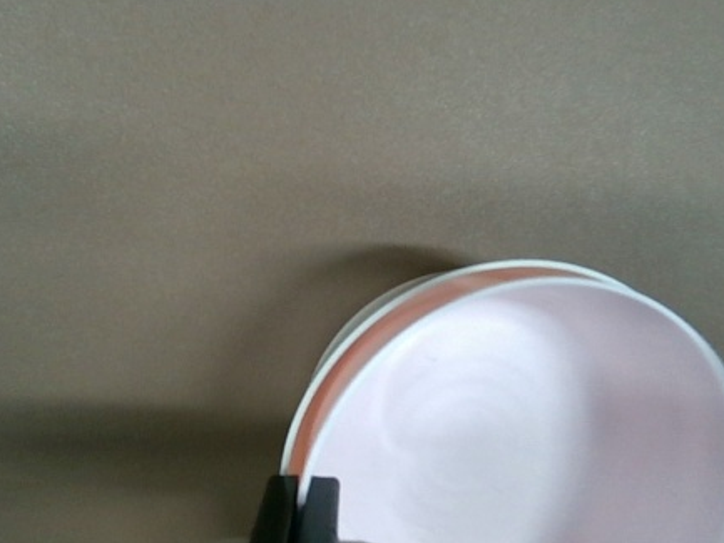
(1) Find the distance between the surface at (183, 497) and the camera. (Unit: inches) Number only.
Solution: 7.6
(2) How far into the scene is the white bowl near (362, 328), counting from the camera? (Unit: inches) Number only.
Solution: 6.4
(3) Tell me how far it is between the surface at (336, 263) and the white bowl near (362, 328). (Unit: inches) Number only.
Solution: 1.3
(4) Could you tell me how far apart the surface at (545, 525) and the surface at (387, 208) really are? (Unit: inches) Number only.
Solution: 4.1
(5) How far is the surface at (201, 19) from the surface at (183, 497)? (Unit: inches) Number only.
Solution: 5.4
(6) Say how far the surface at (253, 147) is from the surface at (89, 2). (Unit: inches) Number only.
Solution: 2.2
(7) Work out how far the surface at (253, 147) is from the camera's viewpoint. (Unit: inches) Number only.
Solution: 7.1
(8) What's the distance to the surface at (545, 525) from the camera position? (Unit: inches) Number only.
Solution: 7.5
